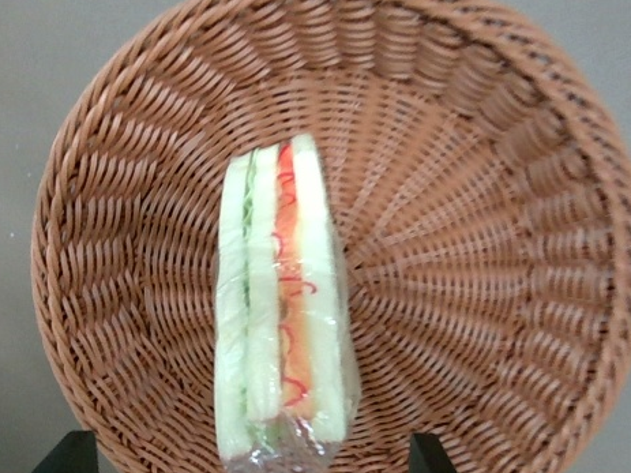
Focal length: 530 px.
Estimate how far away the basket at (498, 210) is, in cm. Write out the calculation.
Physical size ≈ 29.1 cm
Edge pixels: (59, 381), (619, 135)
Size in the image = sqrt((619 - 59)^2 + (381 - 135)^2) = 612 px
Distance = focal length * physical size / size in the image = 530 * 29.1 / 612 = 25.2 cm
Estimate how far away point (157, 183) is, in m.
0.290
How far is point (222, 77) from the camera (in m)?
0.265
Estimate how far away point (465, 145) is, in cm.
27.2
